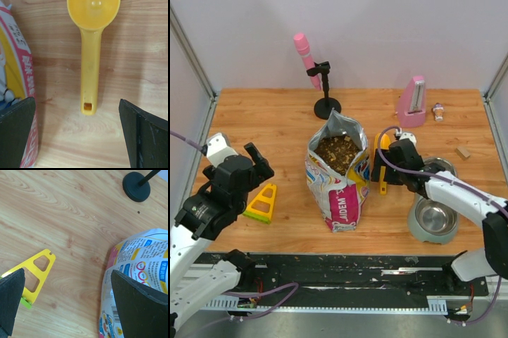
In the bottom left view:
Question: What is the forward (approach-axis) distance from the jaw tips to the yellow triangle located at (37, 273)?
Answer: 112 mm from the fingertips.

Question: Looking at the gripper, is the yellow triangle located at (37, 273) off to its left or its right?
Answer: Left, I think.

